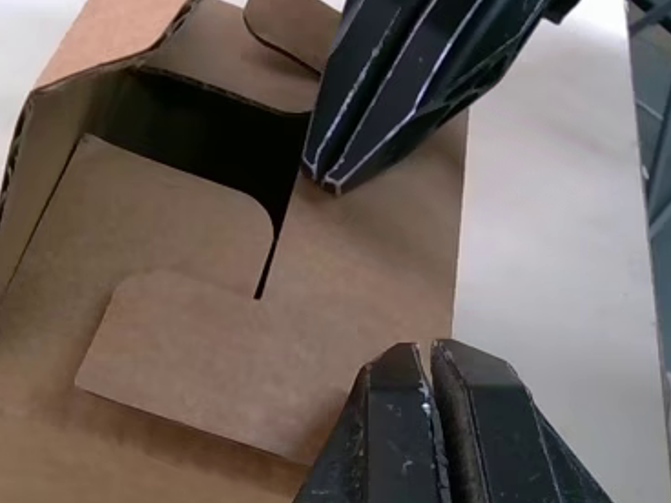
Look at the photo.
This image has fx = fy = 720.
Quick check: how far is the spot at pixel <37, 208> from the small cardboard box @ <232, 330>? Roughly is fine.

32 mm

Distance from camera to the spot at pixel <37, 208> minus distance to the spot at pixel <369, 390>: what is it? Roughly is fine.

21 mm

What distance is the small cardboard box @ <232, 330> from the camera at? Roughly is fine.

99 mm

